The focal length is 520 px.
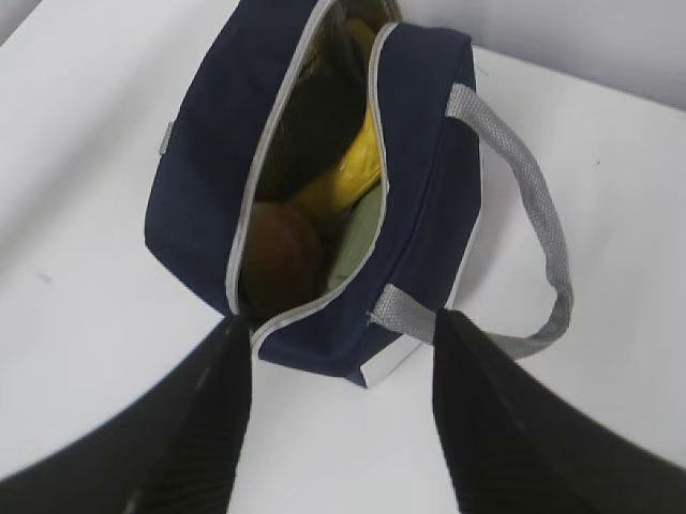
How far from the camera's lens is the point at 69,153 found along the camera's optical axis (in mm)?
624

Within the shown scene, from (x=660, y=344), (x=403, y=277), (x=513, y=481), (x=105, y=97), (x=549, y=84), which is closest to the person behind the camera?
(x=513, y=481)

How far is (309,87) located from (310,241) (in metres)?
0.125

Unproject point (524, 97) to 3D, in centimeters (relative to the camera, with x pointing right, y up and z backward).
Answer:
(17.4, 13.6, -51.5)

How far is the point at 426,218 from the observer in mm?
285

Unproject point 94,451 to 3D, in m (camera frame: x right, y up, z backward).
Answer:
(-0.033, -0.028, -0.069)

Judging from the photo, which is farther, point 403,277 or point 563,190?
point 563,190

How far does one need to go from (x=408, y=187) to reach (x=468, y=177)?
6.0 centimetres

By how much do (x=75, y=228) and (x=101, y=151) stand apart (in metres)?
0.098

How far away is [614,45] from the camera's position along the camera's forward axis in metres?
0.498

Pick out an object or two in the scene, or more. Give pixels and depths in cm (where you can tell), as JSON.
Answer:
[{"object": "yellow banana", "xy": [349, 177], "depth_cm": 43.2}, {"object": "brown bread", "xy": [284, 251], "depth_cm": 40.6}, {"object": "green-lidded lunch box", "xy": [358, 242]}]

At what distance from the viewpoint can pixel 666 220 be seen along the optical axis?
44.1 cm

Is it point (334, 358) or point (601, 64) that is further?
point (601, 64)

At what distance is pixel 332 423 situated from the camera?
43.9 cm

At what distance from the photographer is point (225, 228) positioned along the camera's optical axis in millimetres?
294

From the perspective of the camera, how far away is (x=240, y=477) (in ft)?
1.439

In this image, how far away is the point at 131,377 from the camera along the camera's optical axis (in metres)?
0.495

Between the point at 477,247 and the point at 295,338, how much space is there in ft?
0.780
